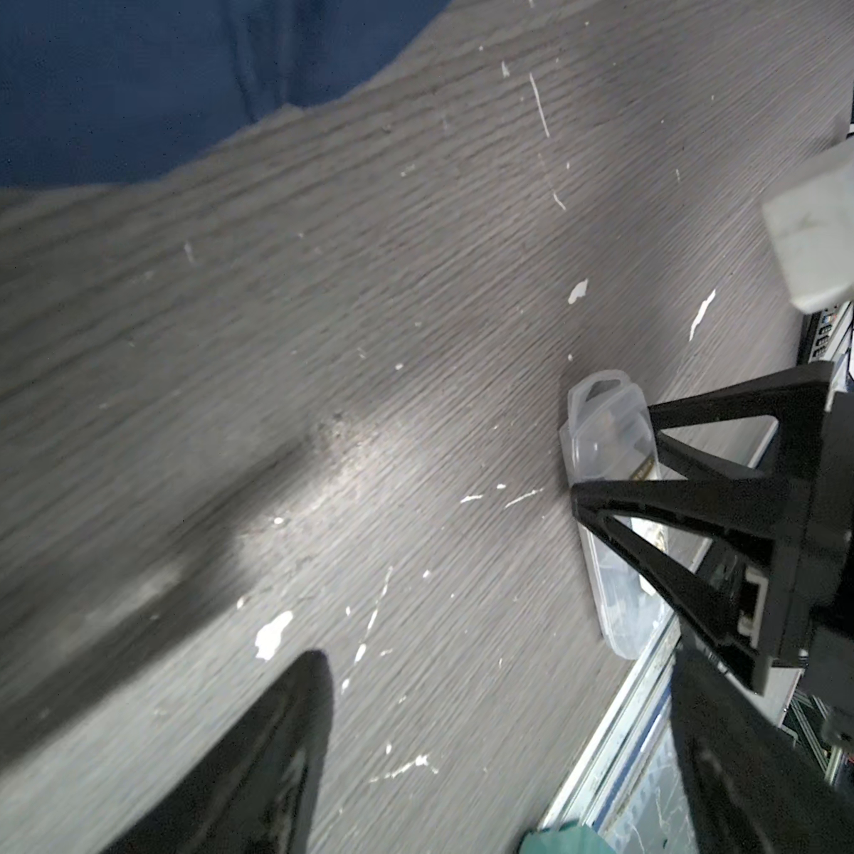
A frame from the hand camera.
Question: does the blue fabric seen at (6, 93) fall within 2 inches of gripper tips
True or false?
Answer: false

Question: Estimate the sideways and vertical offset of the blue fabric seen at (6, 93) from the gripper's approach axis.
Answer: 2.7 inches to the left; 3.8 inches up

